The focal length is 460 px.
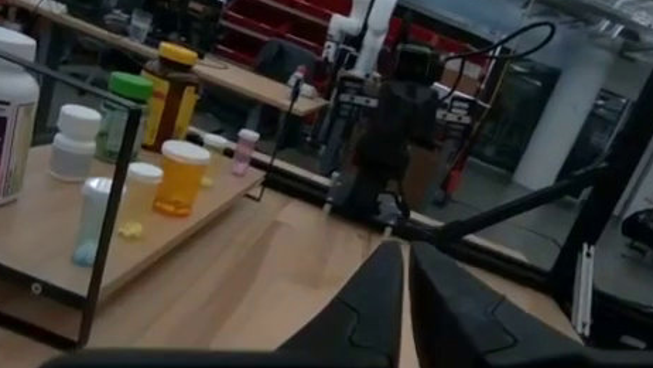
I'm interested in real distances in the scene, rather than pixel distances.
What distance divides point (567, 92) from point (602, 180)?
14.658ft

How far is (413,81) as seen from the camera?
60.1 centimetres

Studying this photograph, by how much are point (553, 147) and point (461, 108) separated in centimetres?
460.7

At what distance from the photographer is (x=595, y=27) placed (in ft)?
14.38

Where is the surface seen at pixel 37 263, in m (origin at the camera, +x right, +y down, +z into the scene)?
(-0.198, 0.055, 0.334)

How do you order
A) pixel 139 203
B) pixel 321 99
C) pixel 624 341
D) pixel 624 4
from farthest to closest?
1. pixel 624 4
2. pixel 321 99
3. pixel 624 341
4. pixel 139 203

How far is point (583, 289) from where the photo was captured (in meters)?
0.69

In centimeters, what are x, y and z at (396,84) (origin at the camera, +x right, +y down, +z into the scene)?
(8.9, -12.6, 57.4)

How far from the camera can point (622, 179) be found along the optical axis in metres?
0.68

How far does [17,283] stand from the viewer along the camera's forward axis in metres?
0.32

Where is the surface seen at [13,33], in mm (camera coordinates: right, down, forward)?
(-239, -116, 374)

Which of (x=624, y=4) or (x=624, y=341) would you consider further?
(x=624, y=4)

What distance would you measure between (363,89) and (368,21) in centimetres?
184.0

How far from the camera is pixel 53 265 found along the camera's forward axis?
0.34m

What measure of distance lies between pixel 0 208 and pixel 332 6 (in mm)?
4322

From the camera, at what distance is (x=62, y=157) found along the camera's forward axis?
1.494 ft

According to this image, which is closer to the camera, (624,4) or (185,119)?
(185,119)

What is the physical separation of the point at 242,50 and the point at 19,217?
13.454ft

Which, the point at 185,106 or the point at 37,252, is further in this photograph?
the point at 185,106

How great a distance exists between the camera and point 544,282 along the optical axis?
76.4 centimetres

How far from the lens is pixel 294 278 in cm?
52.2

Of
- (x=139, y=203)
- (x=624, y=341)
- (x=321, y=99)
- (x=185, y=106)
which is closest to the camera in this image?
(x=139, y=203)

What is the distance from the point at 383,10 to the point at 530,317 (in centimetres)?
234.3
